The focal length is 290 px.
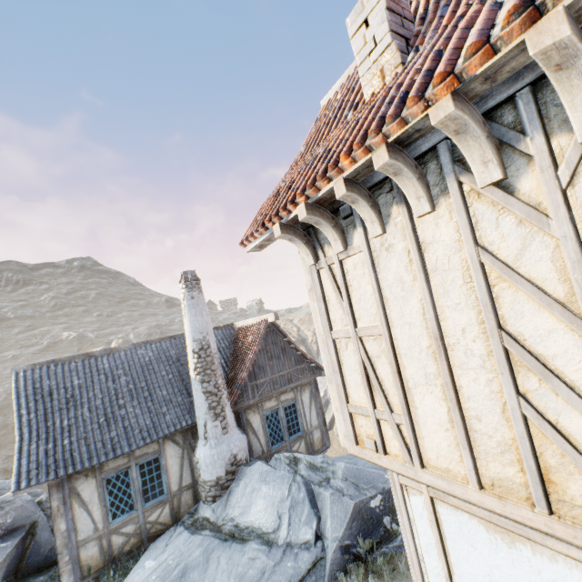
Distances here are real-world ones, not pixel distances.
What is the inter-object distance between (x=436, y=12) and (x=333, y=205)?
244 centimetres

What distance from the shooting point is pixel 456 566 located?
3.31 meters

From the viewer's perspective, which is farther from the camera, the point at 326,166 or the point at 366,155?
the point at 326,166

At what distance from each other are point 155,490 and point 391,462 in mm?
9136

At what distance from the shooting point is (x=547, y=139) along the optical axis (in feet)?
5.69

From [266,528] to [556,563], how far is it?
22.4 ft

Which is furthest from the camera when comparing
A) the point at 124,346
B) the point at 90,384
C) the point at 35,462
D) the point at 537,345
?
the point at 124,346

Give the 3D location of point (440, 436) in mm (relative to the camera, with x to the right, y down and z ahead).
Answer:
(1338, 1306, 2604)

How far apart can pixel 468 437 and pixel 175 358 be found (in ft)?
36.0

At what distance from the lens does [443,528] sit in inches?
133

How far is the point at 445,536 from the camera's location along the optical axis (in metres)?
3.38

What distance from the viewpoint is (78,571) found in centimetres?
770

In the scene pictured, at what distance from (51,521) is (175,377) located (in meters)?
5.66

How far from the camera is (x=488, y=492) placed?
90.4 inches

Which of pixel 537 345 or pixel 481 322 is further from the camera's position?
pixel 481 322

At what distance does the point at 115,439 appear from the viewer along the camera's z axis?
8594 mm

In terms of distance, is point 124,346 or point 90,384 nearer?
point 90,384

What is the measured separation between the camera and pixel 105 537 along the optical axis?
816 cm

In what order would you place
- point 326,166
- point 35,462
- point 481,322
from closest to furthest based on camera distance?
point 481,322, point 326,166, point 35,462

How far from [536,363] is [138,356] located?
11.9 m

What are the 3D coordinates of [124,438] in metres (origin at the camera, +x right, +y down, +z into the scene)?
(-4.97, 4.40, 8.67)

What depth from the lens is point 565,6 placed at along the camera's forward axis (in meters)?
1.34

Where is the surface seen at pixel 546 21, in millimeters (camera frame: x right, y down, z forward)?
(1180, -1243, 1342)
